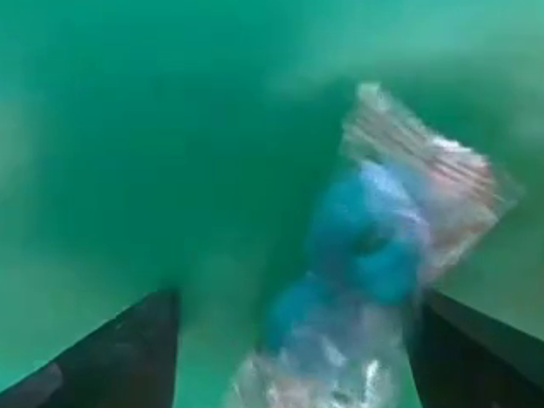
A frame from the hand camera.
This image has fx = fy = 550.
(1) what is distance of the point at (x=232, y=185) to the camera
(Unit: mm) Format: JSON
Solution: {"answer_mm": 104}
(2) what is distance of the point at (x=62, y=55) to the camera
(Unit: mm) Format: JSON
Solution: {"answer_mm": 94}
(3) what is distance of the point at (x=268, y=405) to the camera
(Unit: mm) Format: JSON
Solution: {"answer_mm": 104}
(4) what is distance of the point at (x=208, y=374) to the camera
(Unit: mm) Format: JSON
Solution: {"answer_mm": 118}
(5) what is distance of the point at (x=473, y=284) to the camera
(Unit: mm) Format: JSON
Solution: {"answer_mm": 114}
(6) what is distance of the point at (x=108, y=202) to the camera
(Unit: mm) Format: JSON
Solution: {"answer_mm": 104}
